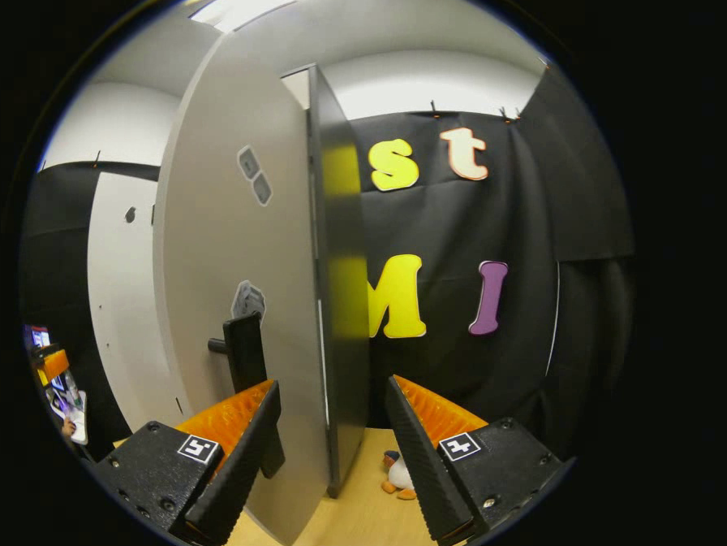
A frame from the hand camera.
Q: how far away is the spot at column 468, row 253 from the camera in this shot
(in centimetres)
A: 81.5 cm
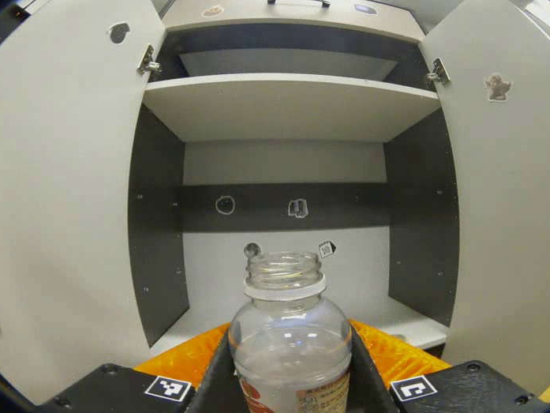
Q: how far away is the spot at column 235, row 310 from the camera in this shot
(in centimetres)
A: 53.0 cm
